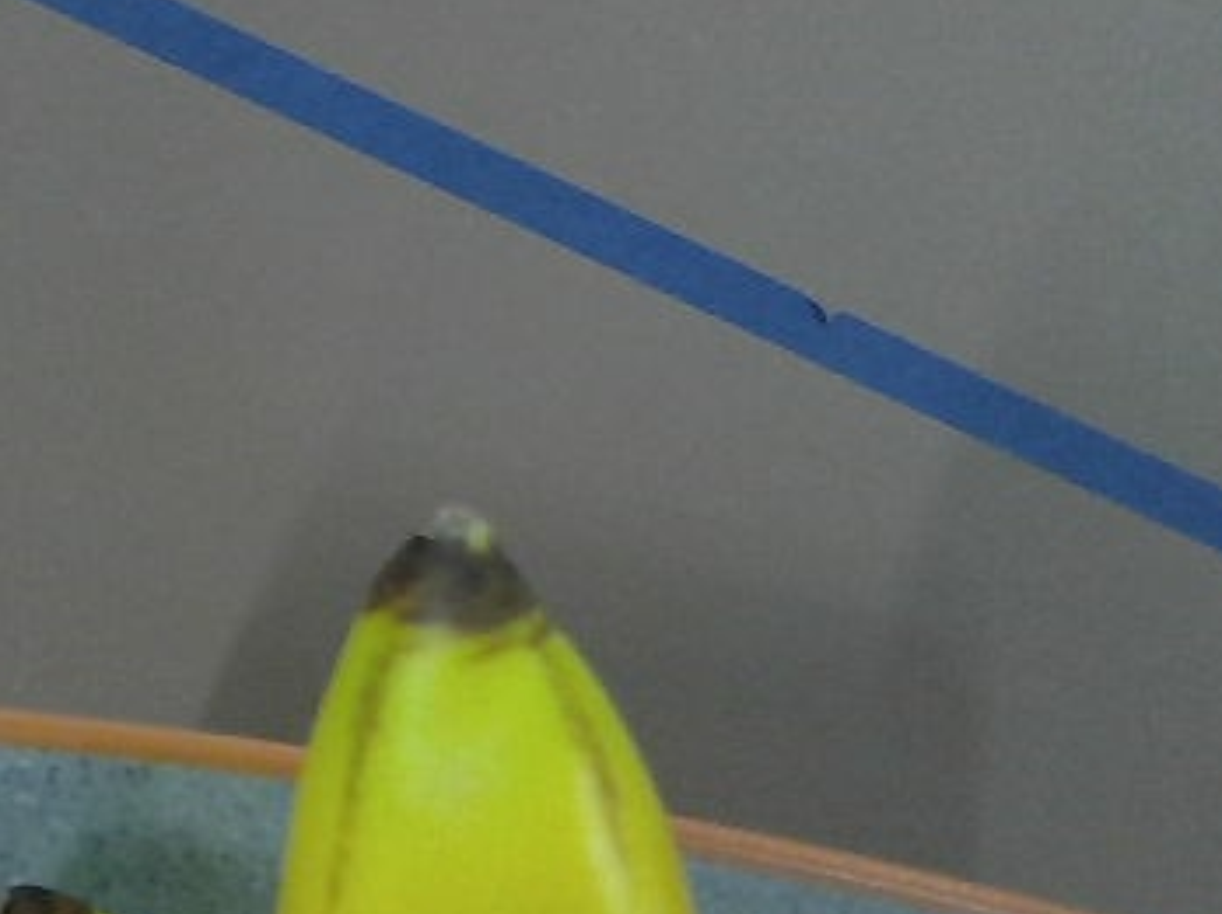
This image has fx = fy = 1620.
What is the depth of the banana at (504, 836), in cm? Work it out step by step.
True span ~ 3.7 cm
Opposite edges: (292, 836), (670, 836)
Span in pixels = 670 - 292 = 378 px
Depth = focal length * true span / span in pixels = 1620 * 3.7 / 378 = 15.9 cm
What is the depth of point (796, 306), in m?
0.271
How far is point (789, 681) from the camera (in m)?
0.265
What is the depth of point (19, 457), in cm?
25.5
